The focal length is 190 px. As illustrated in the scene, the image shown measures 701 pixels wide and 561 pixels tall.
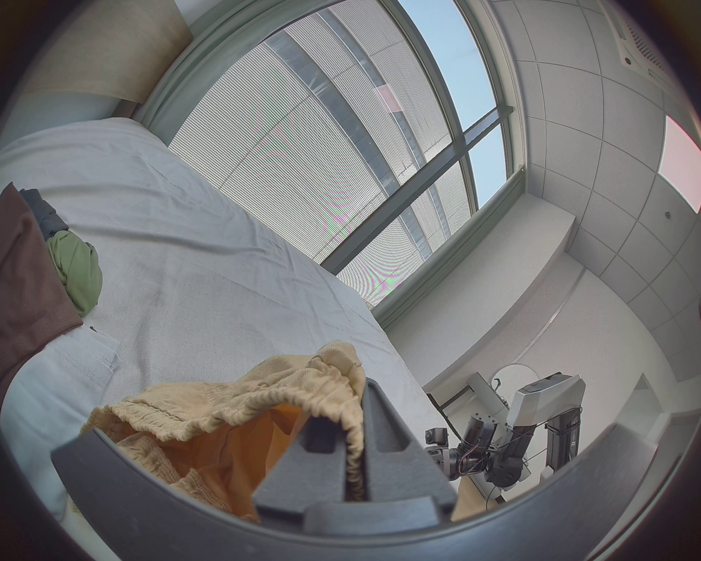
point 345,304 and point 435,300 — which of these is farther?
point 435,300

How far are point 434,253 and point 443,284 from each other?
44.1 cm

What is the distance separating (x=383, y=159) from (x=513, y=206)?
202.6 centimetres

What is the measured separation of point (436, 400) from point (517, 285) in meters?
1.679

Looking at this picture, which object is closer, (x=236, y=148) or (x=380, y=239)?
(x=236, y=148)

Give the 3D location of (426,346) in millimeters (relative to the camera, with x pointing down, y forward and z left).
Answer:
(679, 1818, -790)

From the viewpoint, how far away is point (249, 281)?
503mm

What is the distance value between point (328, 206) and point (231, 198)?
25.17 inches

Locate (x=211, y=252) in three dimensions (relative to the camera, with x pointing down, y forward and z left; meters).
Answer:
(-0.078, 0.439, 0.377)

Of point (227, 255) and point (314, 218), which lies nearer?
point (227, 255)

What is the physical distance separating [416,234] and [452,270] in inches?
28.62

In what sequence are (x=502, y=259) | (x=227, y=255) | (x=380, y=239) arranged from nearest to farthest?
(x=227, y=255) → (x=380, y=239) → (x=502, y=259)

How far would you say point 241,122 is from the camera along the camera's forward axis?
734 millimetres

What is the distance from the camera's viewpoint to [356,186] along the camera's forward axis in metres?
1.277

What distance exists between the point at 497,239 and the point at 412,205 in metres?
1.318

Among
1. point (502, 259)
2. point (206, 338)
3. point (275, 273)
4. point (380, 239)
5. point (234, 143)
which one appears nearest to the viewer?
point (206, 338)

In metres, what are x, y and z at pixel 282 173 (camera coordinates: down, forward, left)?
(-0.649, 1.011, 0.411)

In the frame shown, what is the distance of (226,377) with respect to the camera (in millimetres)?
254

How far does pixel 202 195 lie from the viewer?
595 mm

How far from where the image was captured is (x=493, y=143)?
1.456m

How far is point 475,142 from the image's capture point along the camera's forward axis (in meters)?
1.275

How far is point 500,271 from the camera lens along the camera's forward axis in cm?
172.9

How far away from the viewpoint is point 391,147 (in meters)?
1.192
